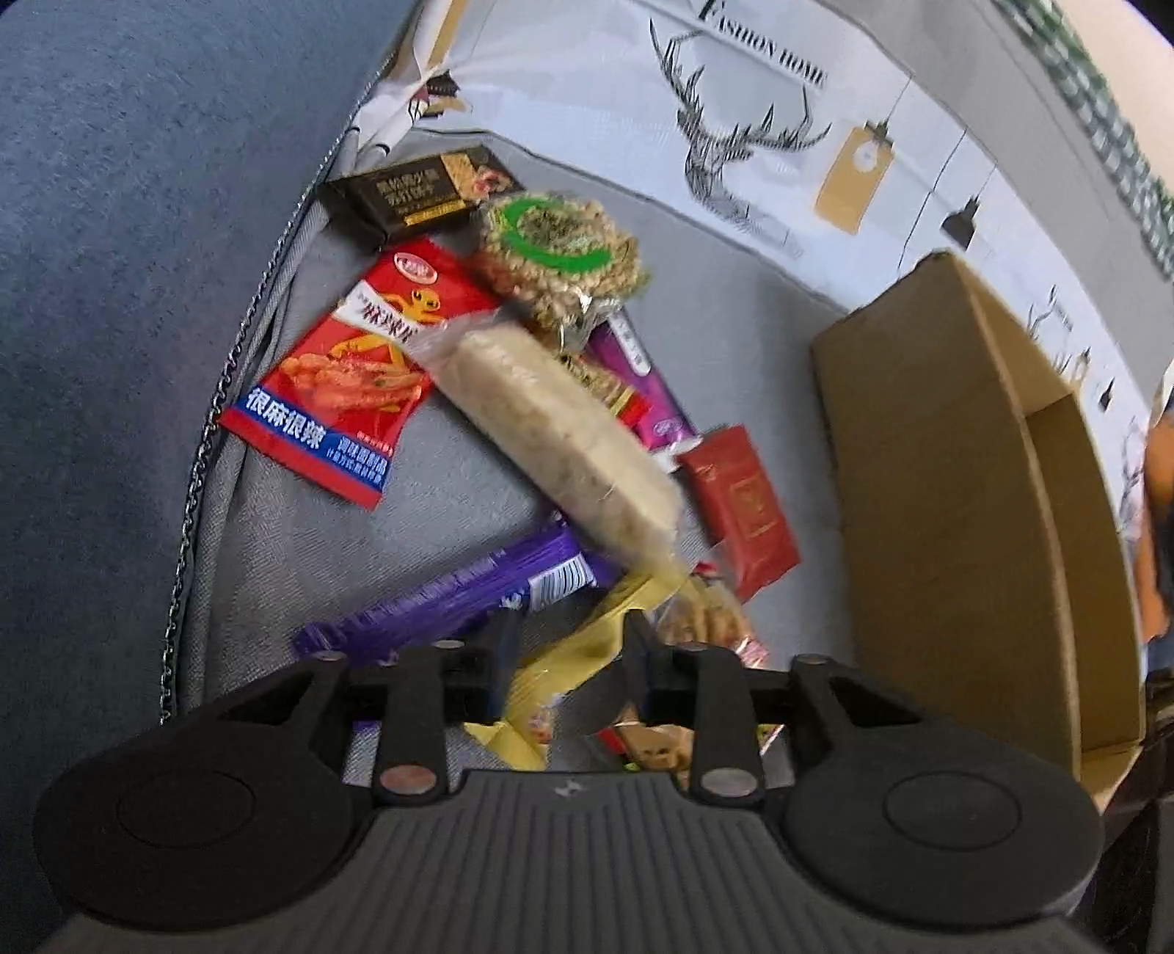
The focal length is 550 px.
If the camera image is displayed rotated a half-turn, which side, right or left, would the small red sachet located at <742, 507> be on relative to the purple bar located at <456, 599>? left
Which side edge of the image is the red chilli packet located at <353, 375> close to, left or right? left
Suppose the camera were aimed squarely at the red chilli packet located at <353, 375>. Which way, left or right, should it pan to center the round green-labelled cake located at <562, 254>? right
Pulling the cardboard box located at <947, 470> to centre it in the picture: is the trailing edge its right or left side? right
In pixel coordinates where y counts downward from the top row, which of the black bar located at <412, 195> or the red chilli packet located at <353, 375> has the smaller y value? the black bar
